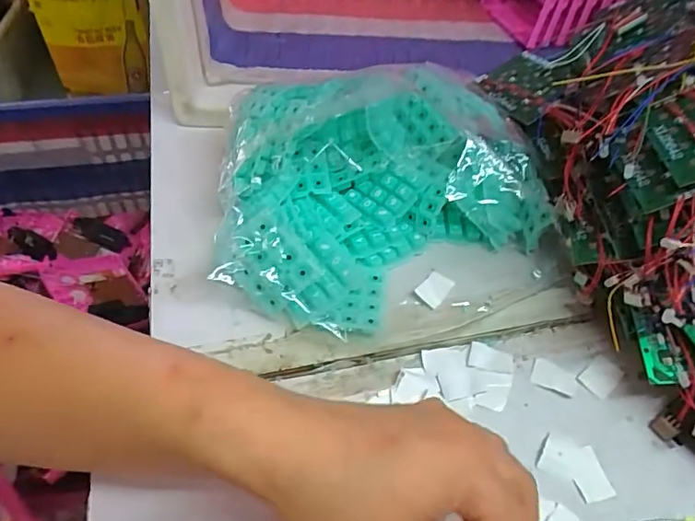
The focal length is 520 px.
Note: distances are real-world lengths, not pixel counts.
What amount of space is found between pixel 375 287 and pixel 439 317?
50 millimetres

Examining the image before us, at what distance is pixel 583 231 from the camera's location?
1.183 ft

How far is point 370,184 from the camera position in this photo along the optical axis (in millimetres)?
413

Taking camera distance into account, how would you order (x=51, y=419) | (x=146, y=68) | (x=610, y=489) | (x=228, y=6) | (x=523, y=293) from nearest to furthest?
(x=51, y=419) → (x=610, y=489) → (x=523, y=293) → (x=228, y=6) → (x=146, y=68)

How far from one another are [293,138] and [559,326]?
0.239 metres

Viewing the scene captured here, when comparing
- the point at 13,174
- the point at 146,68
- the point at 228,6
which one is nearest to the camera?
the point at 228,6

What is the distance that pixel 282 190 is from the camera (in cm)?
37.2

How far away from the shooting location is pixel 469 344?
36.3cm

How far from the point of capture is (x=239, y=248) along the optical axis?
1.128ft

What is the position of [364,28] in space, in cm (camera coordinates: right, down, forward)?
(2.2, -29.5, 65.7)

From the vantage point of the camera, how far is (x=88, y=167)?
1040 mm

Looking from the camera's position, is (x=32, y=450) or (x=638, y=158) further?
(x=638, y=158)

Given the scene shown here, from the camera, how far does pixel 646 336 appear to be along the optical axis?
1.091ft

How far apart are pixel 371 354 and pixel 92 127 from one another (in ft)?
2.842

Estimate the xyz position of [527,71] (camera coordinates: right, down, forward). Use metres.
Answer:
(0.154, -0.162, 0.442)

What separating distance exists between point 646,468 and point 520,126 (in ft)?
0.835

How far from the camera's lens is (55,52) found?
4.966 feet

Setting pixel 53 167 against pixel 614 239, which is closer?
pixel 614 239

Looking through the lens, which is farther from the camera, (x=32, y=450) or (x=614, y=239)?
(x=614, y=239)

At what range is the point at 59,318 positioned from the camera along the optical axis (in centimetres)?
24.8

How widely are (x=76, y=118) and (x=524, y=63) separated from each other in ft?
2.768

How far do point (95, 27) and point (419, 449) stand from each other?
1.582m

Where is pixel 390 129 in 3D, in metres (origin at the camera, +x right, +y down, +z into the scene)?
(0.033, -0.101, 0.399)
